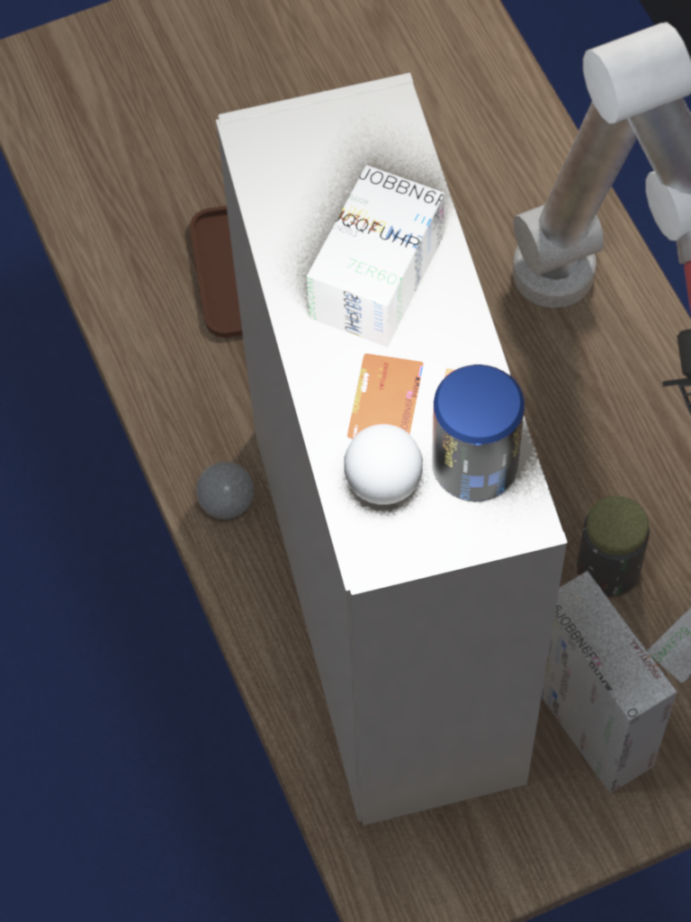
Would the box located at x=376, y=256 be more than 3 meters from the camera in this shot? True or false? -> False.
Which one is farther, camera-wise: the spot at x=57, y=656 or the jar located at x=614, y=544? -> It would be the spot at x=57, y=656.
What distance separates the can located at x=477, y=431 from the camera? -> Roughly 1.71 meters.
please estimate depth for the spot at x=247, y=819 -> About 3.28 meters.
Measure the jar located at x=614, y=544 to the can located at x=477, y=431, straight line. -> My estimate is 0.65 meters.
